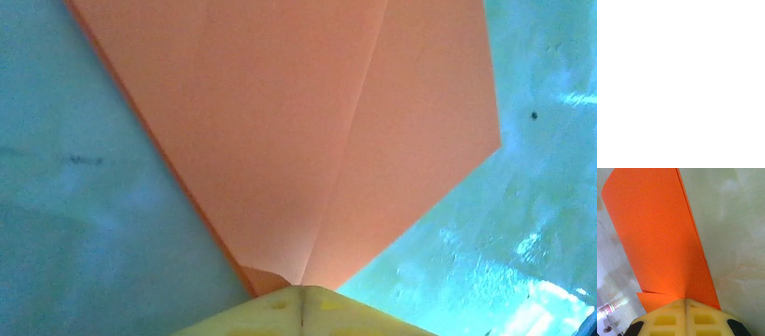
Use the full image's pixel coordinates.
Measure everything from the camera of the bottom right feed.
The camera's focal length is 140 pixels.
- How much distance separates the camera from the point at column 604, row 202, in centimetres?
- around 14 cm
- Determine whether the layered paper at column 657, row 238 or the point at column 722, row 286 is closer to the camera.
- the point at column 722, row 286
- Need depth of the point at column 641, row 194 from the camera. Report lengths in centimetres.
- around 9 cm
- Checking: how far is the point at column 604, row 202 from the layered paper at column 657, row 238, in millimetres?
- around 91 mm
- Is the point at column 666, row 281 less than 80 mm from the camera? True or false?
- false
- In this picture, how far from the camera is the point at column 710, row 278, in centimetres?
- around 7 cm
